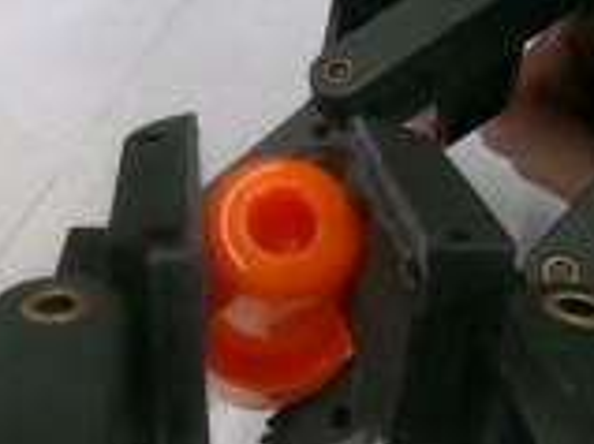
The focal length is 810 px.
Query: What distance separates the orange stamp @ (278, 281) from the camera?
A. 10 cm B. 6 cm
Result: A
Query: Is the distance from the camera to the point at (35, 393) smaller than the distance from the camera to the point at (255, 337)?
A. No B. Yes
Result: B
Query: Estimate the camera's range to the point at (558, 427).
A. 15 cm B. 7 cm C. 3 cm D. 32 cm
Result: B
